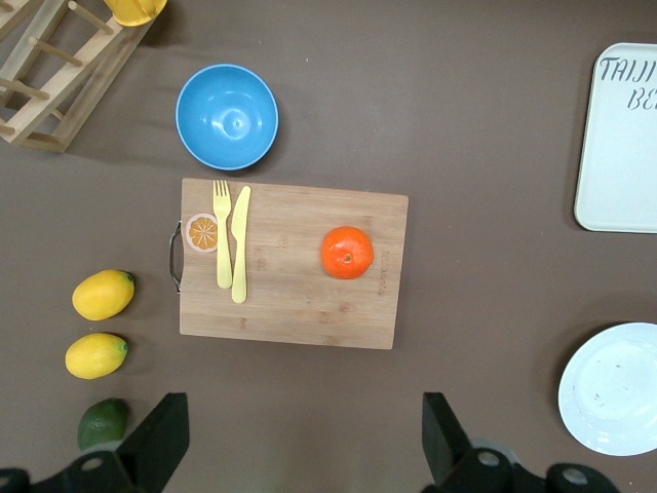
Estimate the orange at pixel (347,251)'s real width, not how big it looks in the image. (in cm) Approximately 7.0 cm.
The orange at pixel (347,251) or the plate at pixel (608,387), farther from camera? The plate.
